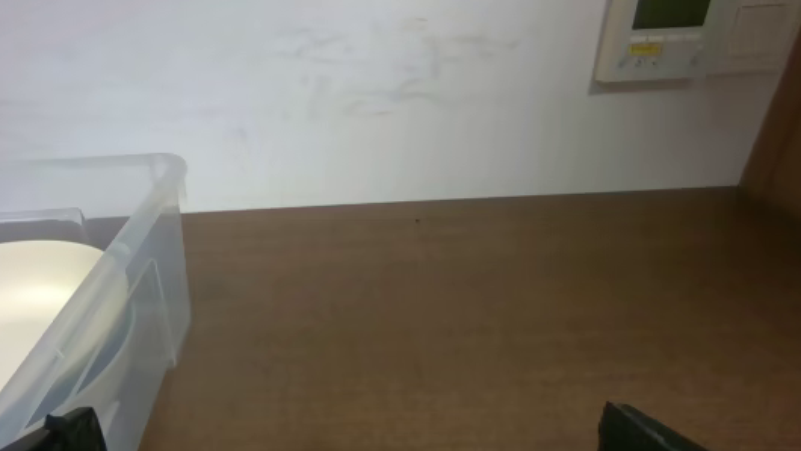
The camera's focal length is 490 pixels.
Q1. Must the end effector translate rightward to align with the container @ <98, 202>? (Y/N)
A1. N

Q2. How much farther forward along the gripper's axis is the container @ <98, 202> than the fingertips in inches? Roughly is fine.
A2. 12 in

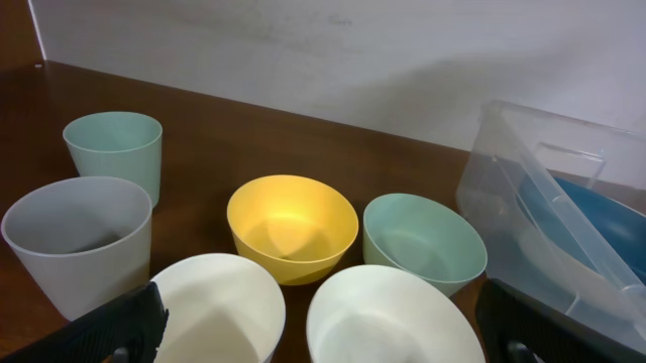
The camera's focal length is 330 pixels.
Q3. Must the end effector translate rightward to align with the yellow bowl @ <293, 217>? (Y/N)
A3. N

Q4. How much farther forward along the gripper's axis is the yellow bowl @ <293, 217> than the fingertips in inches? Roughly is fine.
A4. 9 in

